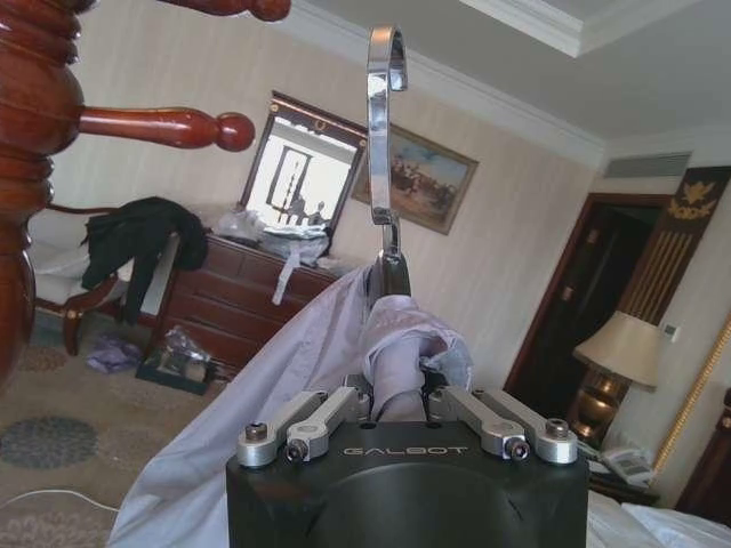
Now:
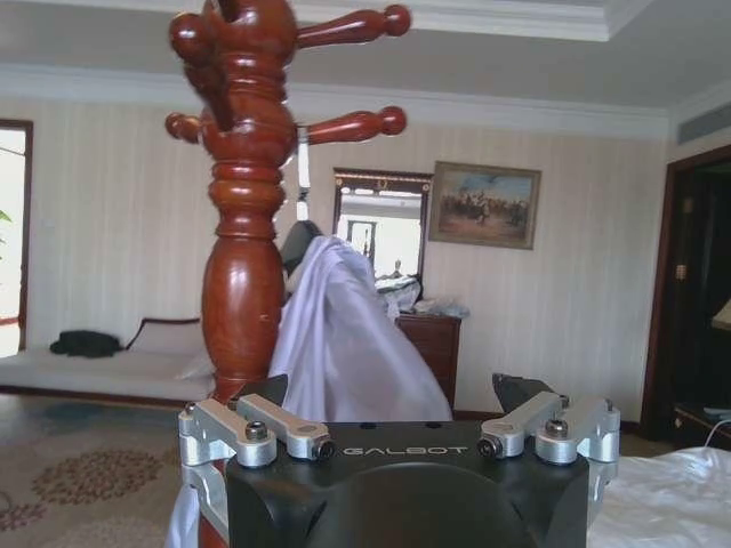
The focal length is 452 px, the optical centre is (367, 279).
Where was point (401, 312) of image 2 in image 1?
[301, 263]
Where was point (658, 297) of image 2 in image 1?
[541, 311]
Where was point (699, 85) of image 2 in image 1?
[638, 129]
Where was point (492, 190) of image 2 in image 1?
[427, 166]
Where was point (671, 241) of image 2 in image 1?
[568, 264]
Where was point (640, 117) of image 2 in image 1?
[581, 139]
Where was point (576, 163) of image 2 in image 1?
[512, 165]
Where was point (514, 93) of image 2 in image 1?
[477, 75]
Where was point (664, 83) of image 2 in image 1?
[610, 116]
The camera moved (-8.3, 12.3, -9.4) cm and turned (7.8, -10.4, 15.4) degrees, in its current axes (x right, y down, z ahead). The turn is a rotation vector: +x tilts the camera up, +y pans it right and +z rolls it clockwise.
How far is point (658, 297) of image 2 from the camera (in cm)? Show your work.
In image 1: (541, 311)
Lens distortion: small
Without the rotation = (541, 311) rotated by (-7.8, 10.4, -15.4) degrees = (657, 314)
Shift in y = 314 - 297 = 17 px
Pixels from centre = 314 - 279 = 35 px
Depth = (focal length · move down - pixels from centre · move ahead) / shift = (452 · 12.3 - 35 · (-9.4)) / 17 = (5559.6 - (-329)) / 17 = 5888.6 / 17 = 346.4 cm
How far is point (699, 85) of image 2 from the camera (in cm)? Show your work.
In image 1: (638, 129)
Lens distortion: small
Without the rotation = (638, 129) rotated by (-7.8, 10.4, -15.4) degrees = (698, 98)
Shift in y = 98 - 85 = 13 px
Pixels from centre = 98 - 279 = -181 px
Depth = (focal length · move down - pixels from centre · move ahead) / shift = (452 · 12.3 - (-181) · (-9.4)) / 13 = (5559.6 - 1701.4) / 13 = 3858.2 / 13 = 296.8 cm
